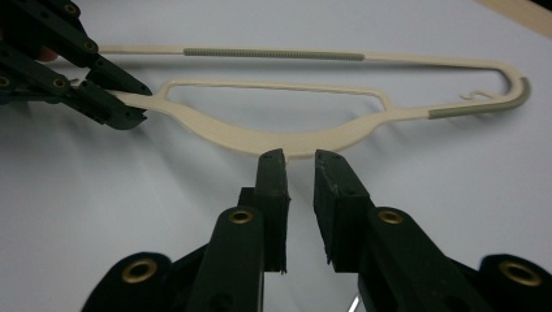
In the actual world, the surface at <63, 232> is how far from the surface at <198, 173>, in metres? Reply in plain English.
The real-world distance between the surface at <63, 232> and the surface at <198, 173> is approximately 0.085 meters.

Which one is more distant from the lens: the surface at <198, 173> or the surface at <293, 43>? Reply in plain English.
Between the surface at <198, 173> and the surface at <293, 43>, the object deeper in the scene is the surface at <293, 43>.

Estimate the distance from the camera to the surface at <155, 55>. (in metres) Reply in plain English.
Measured from the camera, the surface at <155, 55> is 0.246 meters away.

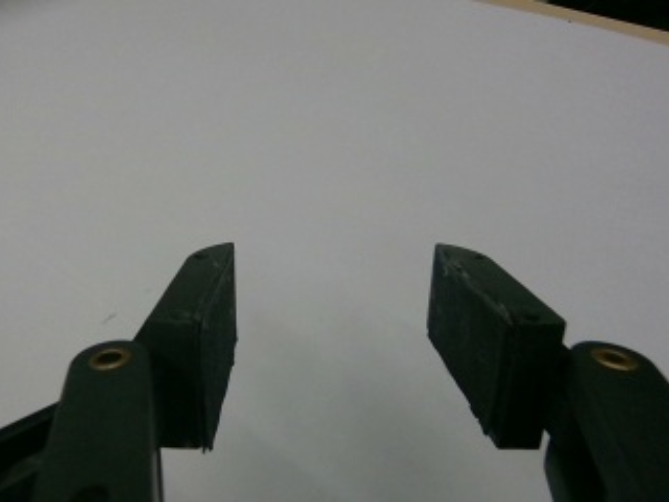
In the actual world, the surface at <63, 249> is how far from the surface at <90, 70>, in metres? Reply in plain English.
The real-world distance between the surface at <63, 249> and the surface at <90, 70> is approximately 0.165 meters.

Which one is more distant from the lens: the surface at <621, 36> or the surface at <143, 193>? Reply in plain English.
Between the surface at <621, 36> and the surface at <143, 193>, the object deeper in the scene is the surface at <621, 36>.

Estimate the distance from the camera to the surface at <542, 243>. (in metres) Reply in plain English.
Measured from the camera, the surface at <542, 243> is 0.219 meters away.

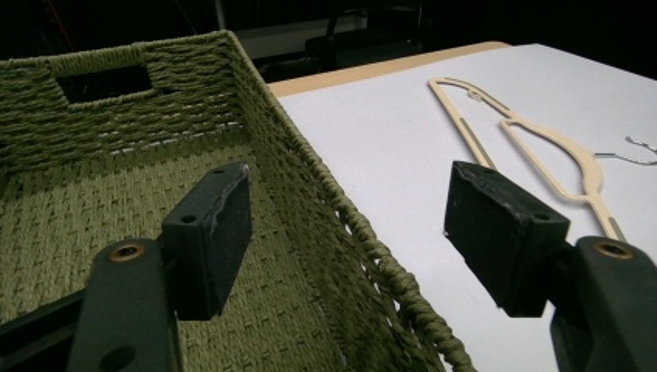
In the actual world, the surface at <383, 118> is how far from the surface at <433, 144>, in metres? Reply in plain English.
The real-world distance between the surface at <383, 118> and the surface at <433, 144> is approximately 0.081 meters.

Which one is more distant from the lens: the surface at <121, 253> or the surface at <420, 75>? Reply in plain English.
Between the surface at <121, 253> and the surface at <420, 75>, the object deeper in the scene is the surface at <420, 75>.

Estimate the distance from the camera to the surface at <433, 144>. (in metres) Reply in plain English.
Measured from the camera, the surface at <433, 144> is 0.397 meters away.

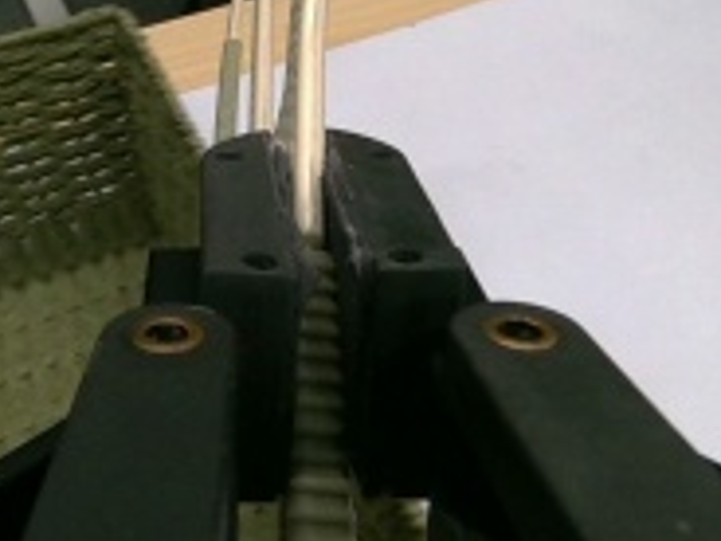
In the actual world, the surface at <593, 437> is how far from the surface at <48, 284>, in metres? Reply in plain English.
The real-world distance between the surface at <593, 437> and the surface at <48, 284> is approximately 0.376 meters.

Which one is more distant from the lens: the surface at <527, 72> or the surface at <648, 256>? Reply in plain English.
Between the surface at <527, 72> and the surface at <648, 256>, the object deeper in the scene is the surface at <527, 72>.

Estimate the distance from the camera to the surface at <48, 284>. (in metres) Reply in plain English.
Measured from the camera, the surface at <48, 284> is 0.403 meters away.

